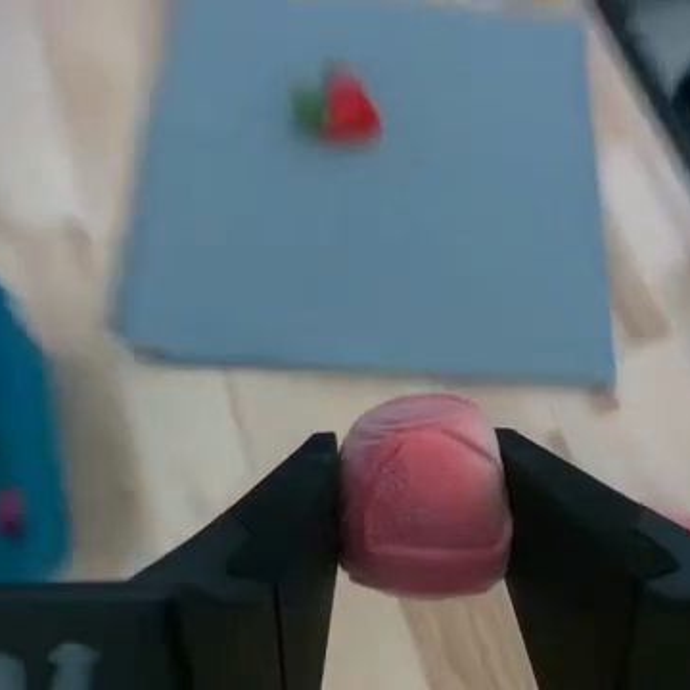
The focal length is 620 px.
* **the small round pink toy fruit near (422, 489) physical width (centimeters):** 2.3
